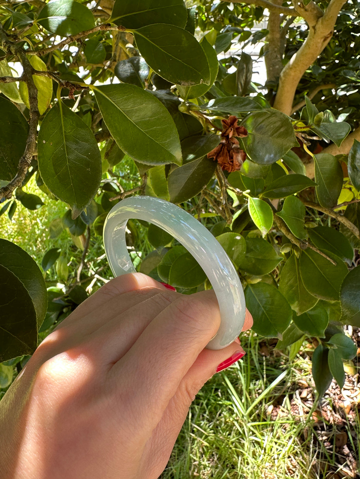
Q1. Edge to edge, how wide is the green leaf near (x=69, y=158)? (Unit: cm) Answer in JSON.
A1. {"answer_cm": 4.8}

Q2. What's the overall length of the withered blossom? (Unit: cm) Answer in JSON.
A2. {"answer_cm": 5.1}

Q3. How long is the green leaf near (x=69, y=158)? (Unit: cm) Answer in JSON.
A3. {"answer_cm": 8.8}

